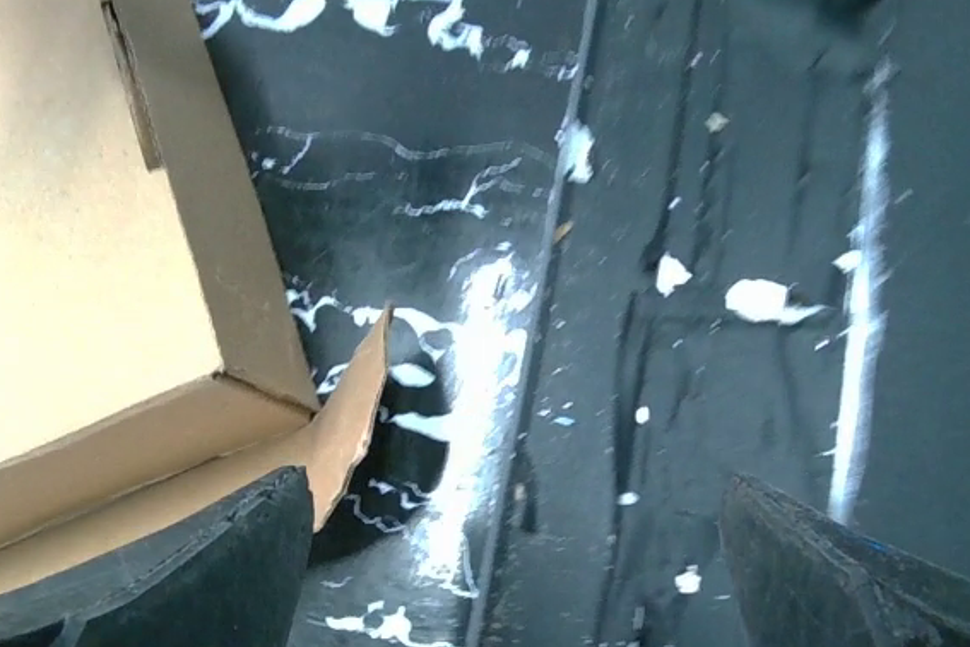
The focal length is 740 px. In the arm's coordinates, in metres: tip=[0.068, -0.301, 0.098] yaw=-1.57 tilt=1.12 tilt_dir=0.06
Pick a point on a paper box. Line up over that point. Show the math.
Paper box: pixel (2, 238)
Where the gripper would land: (548, 521)
Offset right in the picture ≈ -0.141 m
Offset up in the picture ≈ 0.069 m
Picture right, in the arm's axes = (cos(yaw), sin(yaw)) = (cos(-1.57), sin(-1.57)) = (0.001, -1.000)
Picture up, in the arm's axes = (-sin(yaw), cos(yaw)) = (1.000, 0.001)
Move = offset right × picture right + offset up × picture up = -0.141 × (0.001, -1.000) + 0.069 × (1.000, 0.001) = (0.069, 0.141) m
Goal = tip + move = (0.068, -0.301) + (0.069, 0.141) = (0.137, -0.160) m
Length of the move = √(0.069² + 0.141²) = 0.157 m
Lined up already (within 0.02 m)? 0.157 ≥ 0.02, so no
